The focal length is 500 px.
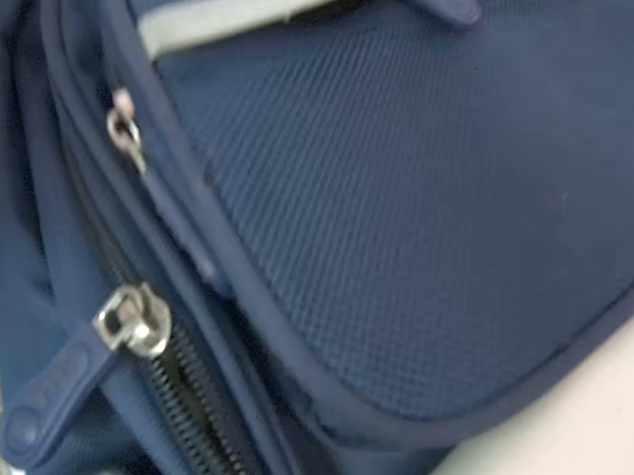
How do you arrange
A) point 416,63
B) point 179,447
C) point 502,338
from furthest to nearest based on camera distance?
point 416,63 → point 502,338 → point 179,447

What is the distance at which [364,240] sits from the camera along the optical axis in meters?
0.102

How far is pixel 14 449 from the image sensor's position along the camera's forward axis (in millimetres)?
88

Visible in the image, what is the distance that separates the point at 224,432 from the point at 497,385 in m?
0.055

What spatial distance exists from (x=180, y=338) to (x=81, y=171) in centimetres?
4.1

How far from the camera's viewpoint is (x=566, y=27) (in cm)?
17.5

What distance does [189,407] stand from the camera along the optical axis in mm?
86

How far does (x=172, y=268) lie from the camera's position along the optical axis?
94 mm

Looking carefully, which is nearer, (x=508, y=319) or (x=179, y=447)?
(x=179, y=447)

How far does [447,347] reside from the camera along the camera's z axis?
0.100 m

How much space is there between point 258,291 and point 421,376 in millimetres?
35

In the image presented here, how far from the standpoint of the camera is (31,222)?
110 mm

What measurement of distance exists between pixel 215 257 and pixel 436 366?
1.86 inches

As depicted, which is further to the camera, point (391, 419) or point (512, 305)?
point (512, 305)

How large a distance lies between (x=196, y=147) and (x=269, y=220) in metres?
0.019

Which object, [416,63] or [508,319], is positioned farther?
[416,63]

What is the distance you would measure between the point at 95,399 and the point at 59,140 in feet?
0.176

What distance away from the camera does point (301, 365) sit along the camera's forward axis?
0.089m

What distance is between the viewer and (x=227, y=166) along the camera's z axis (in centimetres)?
9.7

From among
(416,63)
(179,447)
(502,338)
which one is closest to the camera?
(179,447)

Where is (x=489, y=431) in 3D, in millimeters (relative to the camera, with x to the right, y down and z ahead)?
(37, 39, 106)

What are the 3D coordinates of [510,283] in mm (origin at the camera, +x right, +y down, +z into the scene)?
(44, 10, 114)

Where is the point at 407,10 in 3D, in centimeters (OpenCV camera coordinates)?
(2.4, -5.7, 13.8)
